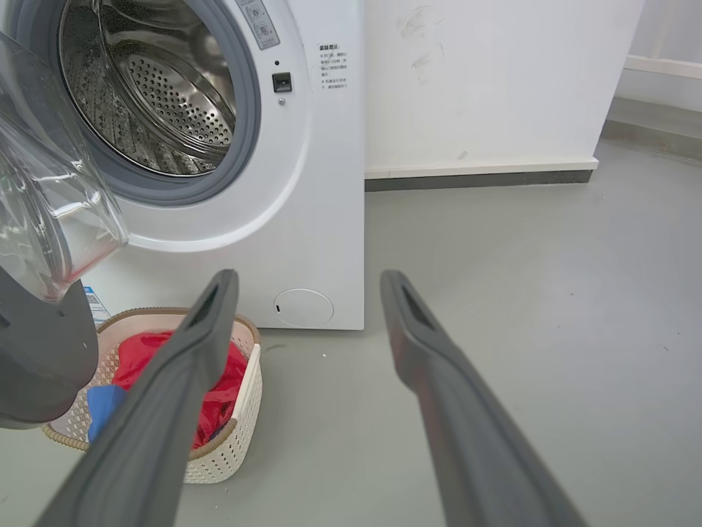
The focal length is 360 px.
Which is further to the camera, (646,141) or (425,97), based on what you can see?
(646,141)

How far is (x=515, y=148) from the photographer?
1.077 metres

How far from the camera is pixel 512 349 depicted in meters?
0.711

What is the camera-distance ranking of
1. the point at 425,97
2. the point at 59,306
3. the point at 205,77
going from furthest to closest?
the point at 425,97
the point at 205,77
the point at 59,306

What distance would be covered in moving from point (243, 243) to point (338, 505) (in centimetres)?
40.8

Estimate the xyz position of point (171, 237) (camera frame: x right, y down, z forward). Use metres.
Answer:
(-0.304, -0.045, 0.577)

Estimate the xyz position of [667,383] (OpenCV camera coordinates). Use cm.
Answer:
(52.5, 19.9, 65.2)

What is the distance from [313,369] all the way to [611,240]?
2.583 ft

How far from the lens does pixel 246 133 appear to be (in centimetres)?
46.9

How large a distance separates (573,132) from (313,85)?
3.027 ft

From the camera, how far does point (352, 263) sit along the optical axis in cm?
59.1

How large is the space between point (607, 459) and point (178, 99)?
104.1 cm

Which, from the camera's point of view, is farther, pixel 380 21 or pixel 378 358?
pixel 380 21

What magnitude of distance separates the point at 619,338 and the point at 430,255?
39.6 cm

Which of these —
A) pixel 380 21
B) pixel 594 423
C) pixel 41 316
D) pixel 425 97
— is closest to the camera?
pixel 41 316

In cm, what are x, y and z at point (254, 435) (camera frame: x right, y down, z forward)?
(-16.0, 28.2, 57.8)

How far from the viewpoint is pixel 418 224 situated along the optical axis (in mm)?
1026

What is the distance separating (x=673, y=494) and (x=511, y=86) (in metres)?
0.890

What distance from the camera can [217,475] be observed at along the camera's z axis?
1.584 ft

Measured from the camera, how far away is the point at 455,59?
0.929m

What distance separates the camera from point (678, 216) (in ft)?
3.297

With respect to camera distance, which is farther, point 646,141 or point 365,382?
point 646,141

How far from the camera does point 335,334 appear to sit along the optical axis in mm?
736
